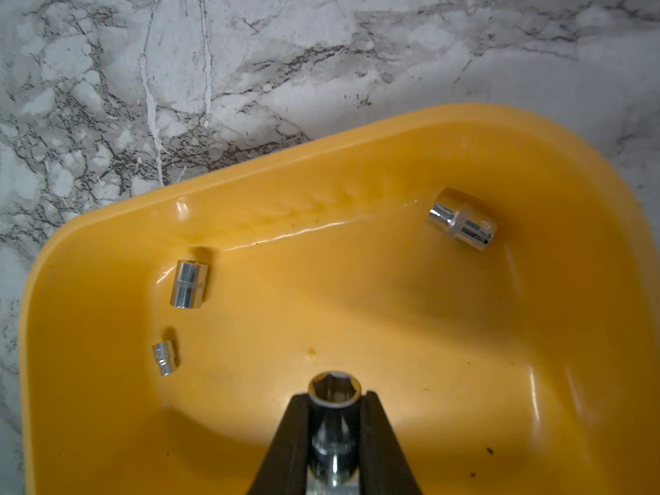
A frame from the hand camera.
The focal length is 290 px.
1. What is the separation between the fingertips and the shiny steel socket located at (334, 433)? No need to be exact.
I estimate 2 centimetres.
